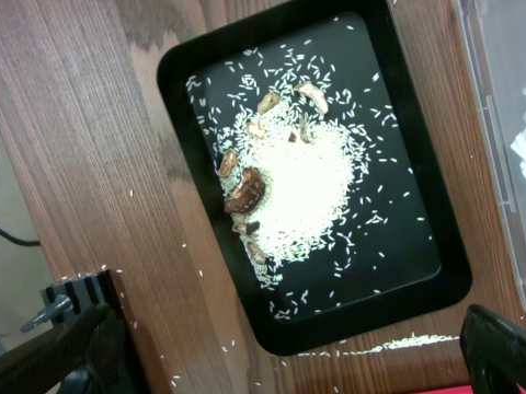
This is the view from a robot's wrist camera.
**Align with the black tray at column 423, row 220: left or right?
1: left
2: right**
2

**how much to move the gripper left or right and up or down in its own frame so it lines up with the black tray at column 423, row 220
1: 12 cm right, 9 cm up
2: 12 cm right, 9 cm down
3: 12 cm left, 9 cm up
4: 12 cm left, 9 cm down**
2

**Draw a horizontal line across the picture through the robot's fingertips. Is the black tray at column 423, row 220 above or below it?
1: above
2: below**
1

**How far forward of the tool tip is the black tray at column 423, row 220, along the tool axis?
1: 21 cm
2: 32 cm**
1

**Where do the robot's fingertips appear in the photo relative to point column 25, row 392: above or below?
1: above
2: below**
1

